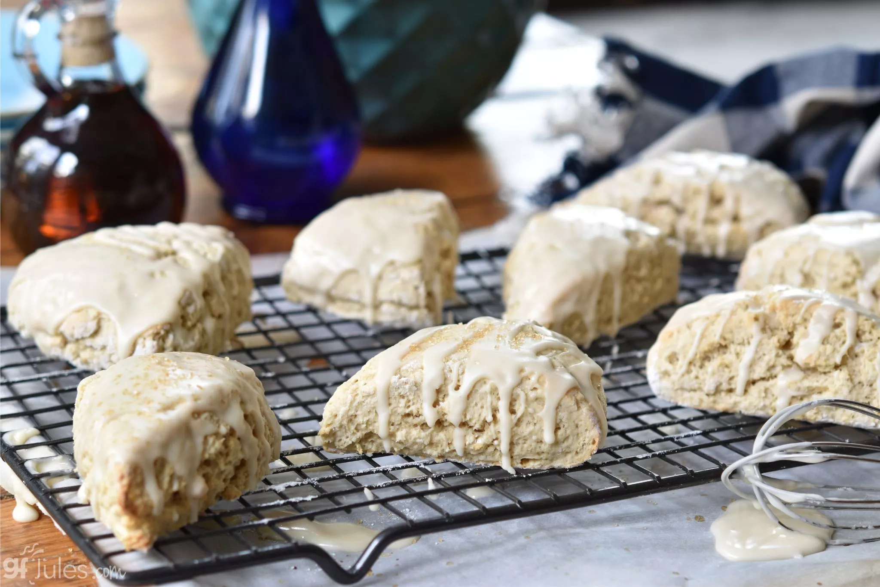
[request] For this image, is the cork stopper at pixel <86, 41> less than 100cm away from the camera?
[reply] yes
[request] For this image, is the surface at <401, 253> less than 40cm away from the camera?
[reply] no
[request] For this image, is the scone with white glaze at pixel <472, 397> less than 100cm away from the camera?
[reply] yes
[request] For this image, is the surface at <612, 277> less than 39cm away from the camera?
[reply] no
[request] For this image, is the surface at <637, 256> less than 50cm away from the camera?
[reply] no
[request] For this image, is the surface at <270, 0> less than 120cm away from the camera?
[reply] yes
